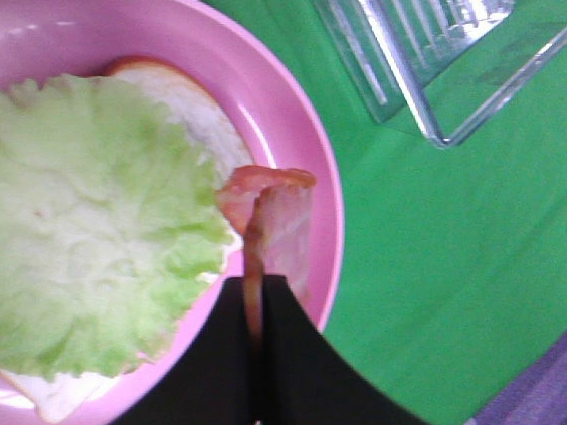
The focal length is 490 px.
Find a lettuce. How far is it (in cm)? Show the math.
Pixel: (81, 232)
Edge pixels: (81, 78), (81, 372)
Size in the image = 372 - 78 = 294 px
Real size ≈ 11.2 cm
Depth = focal length · real size / size in the image = 490 · 11.2 / 294 = 18.7 cm
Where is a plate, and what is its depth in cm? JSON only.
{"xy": [36, 24], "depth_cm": 17.8}
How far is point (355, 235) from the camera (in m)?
0.276
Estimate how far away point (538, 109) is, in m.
0.324
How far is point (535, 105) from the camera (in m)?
0.322
